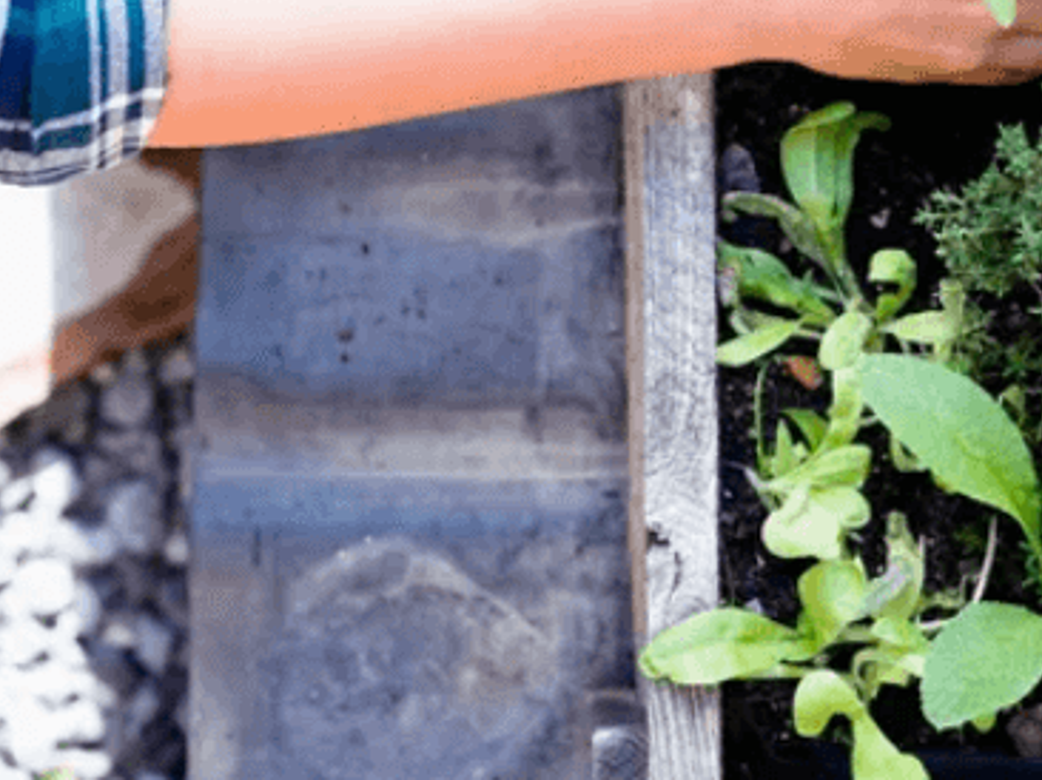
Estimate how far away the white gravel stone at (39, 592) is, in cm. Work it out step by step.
Endpoints: (1, 591), (78, 591)
True size ≈ 5.7 cm
Size in pixels = 78 − 1 = 77 px
Focal length ≈ 1940 px
Distance = focal length × true size ÷ size in pixels = 1940 × 5.7 ÷ 77 = 143.6 cm
